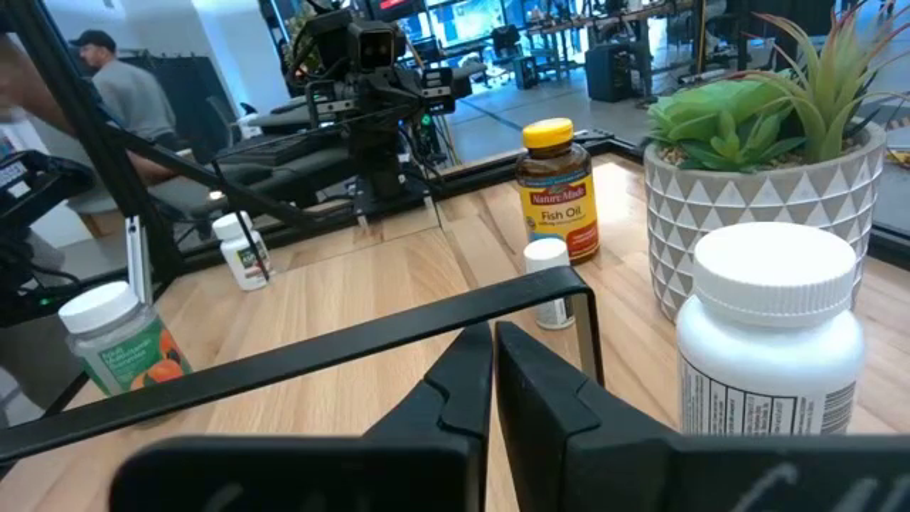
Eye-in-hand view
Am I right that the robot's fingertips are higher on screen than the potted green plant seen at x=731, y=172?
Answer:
No.
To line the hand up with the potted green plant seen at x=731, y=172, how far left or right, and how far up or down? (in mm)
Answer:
152 right; 10 up
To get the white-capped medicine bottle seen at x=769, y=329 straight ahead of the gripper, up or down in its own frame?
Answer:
down
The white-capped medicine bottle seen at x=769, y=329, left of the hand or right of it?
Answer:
right
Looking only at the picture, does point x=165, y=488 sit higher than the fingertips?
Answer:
No.
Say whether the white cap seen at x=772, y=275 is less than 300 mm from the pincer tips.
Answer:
Yes.
